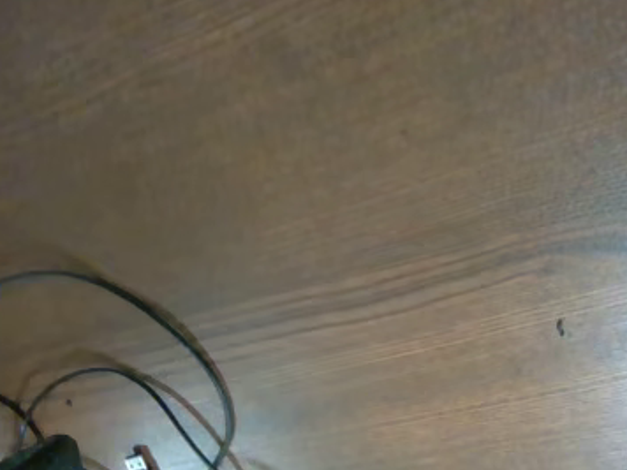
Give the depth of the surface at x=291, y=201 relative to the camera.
The camera is 0.333 meters from the surface at x=291, y=201.
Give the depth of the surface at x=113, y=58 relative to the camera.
The camera is 0.339 meters from the surface at x=113, y=58.
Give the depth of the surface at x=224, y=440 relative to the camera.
The camera is 0.394 meters from the surface at x=224, y=440.
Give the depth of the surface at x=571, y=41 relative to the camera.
The camera is 0.272 meters from the surface at x=571, y=41.
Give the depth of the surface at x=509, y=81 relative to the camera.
The camera is 0.284 meters from the surface at x=509, y=81.
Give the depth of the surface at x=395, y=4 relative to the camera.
The camera is 0.290 meters from the surface at x=395, y=4.
